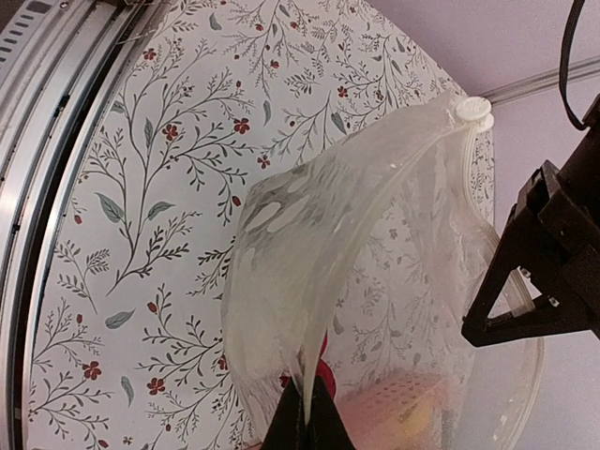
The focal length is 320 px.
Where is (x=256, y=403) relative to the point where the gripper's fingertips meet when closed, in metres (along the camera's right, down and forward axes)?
(-0.048, 0.136, 0.201)

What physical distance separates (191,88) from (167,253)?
0.555ft

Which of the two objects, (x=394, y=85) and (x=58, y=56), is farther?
(x=394, y=85)

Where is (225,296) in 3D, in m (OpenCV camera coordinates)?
(-0.074, 0.072, 0.300)

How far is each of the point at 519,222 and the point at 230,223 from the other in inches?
10.08

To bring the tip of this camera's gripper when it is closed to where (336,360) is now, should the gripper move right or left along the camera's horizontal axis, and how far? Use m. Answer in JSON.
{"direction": "right", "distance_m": 0.041}

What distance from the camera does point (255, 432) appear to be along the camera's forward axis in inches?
11.74

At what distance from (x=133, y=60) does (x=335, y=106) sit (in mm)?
253

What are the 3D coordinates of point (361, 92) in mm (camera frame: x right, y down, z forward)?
(86, -188, 429)

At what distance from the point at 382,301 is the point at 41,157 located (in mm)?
425

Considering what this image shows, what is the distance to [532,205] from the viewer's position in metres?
0.110

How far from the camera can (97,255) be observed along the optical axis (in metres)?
0.240

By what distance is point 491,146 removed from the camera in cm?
65.8

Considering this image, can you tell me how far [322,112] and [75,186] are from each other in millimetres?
294

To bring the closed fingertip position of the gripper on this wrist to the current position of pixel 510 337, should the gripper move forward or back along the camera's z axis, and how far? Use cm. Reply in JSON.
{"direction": "forward", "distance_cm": 4.6}

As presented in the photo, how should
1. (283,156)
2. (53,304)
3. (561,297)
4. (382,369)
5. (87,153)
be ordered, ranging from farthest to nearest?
(382,369) > (283,156) > (87,153) > (53,304) > (561,297)

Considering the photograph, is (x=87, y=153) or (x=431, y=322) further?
(x=431, y=322)

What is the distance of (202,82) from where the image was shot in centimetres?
30.5

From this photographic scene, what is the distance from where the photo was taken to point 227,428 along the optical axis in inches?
11.13

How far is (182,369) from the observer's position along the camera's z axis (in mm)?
269

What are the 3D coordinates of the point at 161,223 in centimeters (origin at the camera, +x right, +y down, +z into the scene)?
(-12.8, 0.0, 27.5)

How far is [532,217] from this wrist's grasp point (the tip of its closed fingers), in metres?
0.108

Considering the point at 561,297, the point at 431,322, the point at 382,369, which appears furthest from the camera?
the point at 431,322

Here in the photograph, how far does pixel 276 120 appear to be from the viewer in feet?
1.145

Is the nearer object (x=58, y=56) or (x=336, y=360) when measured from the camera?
(x=58, y=56)

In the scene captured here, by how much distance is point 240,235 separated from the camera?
315 mm

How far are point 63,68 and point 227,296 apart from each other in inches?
11.16
